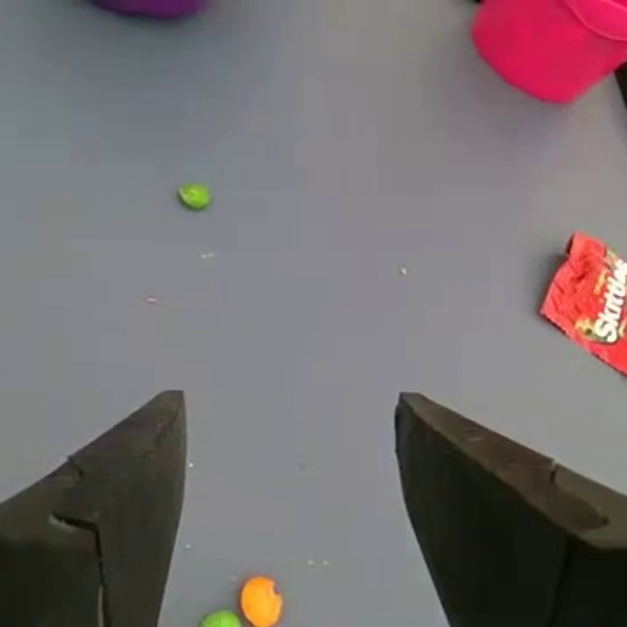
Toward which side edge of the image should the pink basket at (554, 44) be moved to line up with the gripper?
Left

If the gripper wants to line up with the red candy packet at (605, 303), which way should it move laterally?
Right

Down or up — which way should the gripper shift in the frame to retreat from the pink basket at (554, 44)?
Down

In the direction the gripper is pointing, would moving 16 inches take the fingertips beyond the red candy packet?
Yes

